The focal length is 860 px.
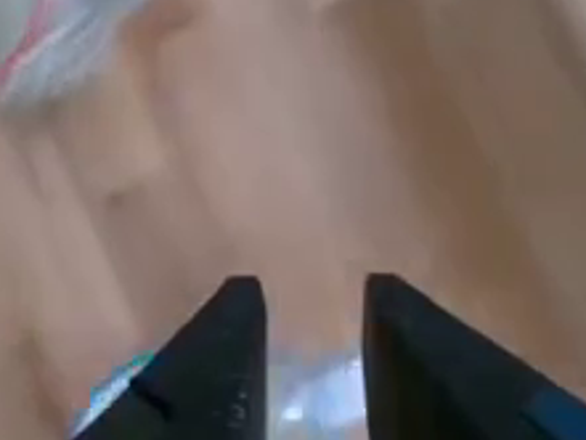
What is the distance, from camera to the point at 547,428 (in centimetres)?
7.0

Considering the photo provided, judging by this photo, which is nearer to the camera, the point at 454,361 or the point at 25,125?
the point at 454,361

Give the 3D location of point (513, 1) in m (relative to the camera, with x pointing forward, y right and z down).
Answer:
(0.355, 0.090, -0.090)

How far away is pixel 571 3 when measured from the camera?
310 millimetres

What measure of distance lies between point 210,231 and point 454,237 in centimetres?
10.2

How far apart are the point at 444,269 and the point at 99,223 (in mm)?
148

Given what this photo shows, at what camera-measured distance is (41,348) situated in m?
0.375

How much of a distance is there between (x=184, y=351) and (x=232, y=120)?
0.289 m

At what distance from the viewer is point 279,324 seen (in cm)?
36.6

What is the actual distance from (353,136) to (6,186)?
0.154 meters

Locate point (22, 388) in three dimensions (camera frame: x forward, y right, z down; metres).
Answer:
(0.376, -0.120, 0.074)

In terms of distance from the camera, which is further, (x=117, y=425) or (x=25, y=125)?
(x=25, y=125)

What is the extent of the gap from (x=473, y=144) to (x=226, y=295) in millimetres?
276

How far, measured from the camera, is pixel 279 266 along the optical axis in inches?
14.41

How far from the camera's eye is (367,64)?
360 millimetres

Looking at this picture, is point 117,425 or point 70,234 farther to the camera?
point 70,234

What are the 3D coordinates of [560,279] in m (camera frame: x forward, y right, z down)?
(0.357, 0.107, 0.024)

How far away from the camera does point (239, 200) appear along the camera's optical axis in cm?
36.6

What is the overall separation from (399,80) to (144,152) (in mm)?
112

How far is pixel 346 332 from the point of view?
365 mm

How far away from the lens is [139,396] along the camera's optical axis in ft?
0.239
